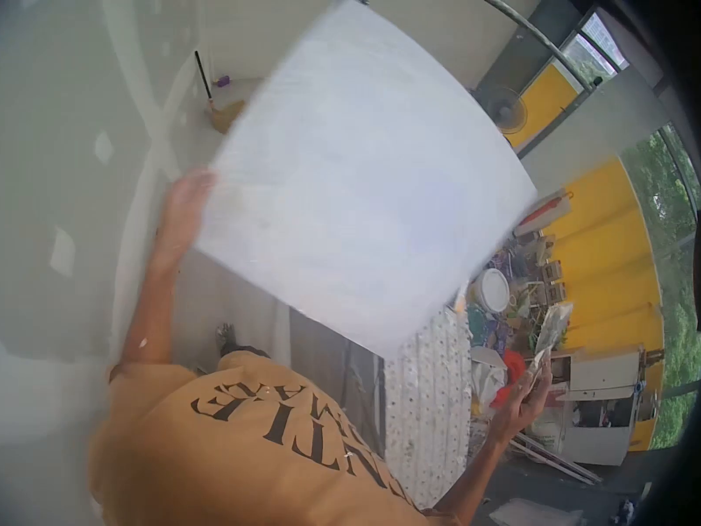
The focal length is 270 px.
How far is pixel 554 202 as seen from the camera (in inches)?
65.53

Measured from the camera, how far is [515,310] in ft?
5.81

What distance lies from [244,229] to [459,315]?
0.83 meters

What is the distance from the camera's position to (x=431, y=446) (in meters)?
0.73

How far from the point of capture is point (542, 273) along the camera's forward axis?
1.73m

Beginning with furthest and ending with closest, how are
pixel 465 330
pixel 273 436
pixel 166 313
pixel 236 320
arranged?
pixel 236 320
pixel 465 330
pixel 166 313
pixel 273 436

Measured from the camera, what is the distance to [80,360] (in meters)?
0.55

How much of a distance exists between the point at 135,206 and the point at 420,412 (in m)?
1.31

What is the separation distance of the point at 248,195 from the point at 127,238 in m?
0.82

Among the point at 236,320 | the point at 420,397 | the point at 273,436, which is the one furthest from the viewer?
the point at 236,320

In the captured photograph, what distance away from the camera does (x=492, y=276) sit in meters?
1.54

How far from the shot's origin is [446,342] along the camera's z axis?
881 millimetres

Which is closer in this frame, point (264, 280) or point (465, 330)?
point (264, 280)

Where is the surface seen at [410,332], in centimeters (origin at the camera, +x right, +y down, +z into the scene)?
(11.3, 12.5, 47.8)

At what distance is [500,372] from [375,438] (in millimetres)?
1141

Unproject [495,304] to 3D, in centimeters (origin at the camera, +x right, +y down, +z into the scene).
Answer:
(95.3, 25.5, 155.3)

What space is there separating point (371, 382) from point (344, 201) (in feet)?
1.99

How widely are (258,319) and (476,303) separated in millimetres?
1309

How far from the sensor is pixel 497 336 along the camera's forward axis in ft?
5.50

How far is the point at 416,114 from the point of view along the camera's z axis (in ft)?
1.00

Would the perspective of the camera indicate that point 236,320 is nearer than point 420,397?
No

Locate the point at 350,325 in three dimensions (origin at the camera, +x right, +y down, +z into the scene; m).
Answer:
(0.001, 0.105, 0.447)

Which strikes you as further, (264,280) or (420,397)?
(420,397)
